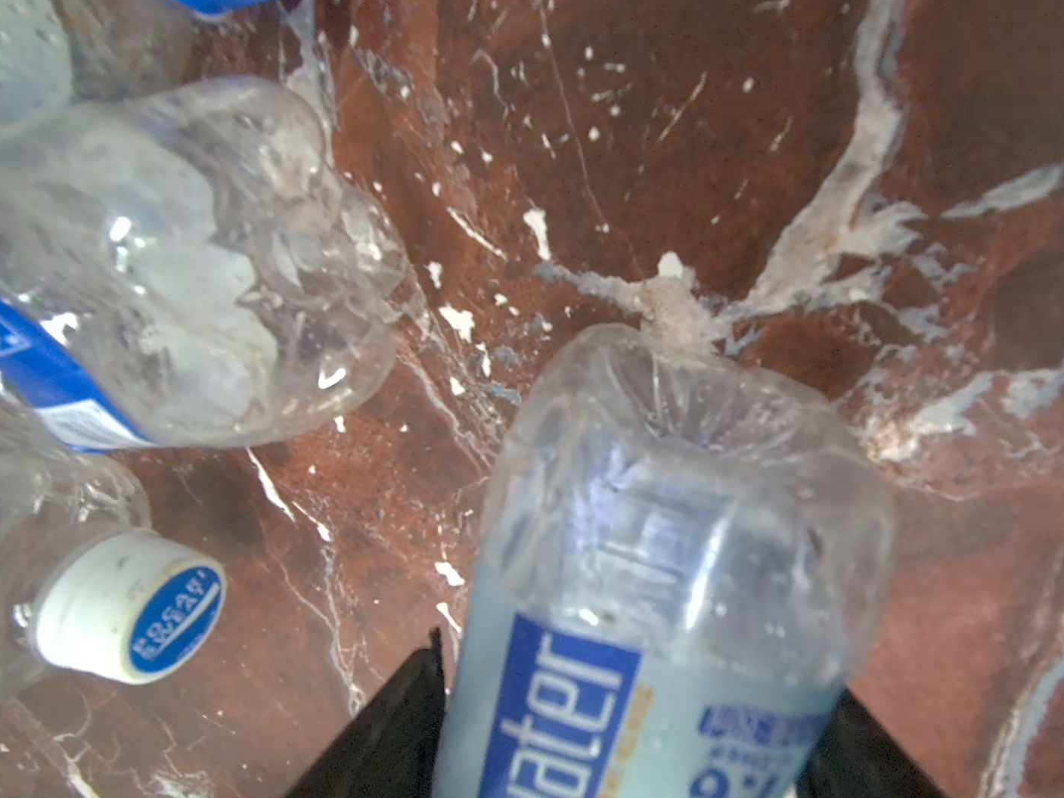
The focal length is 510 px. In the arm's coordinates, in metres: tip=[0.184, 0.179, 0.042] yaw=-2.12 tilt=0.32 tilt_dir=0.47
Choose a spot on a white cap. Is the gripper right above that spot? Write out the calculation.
White cap: pixel (128, 610)
Spot straight below the gripper: (639, 559)
Error right in the image: about -0.112 m
Error up in the image: about -0.006 m
Image right, in the arm's axes = (cos(yaw), sin(yaw)) = (cos(-2.12), sin(-2.12)) = (-0.522, -0.853)
Image up, in the arm's axes = (-sin(yaw), cos(yaw)) = (0.853, -0.522)
Move = error right * image right + error up * image up = -0.112 * (-0.522, -0.853) + (-0.006) * (0.853, -0.522) = (0.053, 0.099) m
Goal = tip + move = (0.184, 0.179) + (0.053, 0.099) = (0.237, 0.278) m
Length of the move = sqrt(0.053^2 + 0.099^2) = 0.112 m
Lined up (within 0.02 m)? 0.112 >= 0.02, so no
